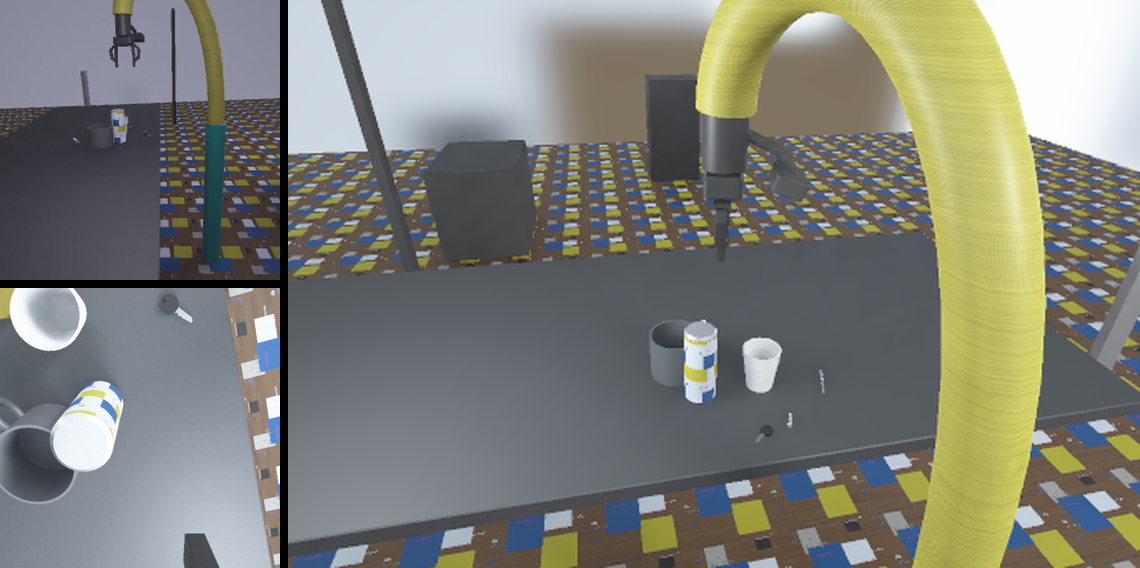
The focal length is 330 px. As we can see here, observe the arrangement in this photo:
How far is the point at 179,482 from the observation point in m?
0.433

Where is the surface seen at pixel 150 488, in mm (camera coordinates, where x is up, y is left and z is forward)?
(-79, -14, 437)

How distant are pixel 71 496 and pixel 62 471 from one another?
44mm

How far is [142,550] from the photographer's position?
47.1 centimetres

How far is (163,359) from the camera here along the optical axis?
38.1 centimetres

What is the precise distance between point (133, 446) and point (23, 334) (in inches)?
7.32

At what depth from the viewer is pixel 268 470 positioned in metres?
1.234

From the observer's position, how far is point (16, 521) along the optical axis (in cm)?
45.8

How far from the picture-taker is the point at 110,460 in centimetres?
42.4

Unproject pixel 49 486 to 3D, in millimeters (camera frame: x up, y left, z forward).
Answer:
(-68, 105, 386)

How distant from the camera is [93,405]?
11.48 inches

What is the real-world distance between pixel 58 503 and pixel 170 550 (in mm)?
172

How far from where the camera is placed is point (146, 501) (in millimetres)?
444

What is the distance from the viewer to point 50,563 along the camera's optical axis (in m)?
0.482

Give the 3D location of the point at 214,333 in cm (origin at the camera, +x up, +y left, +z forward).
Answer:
(10.6, -8.3, 37.0)
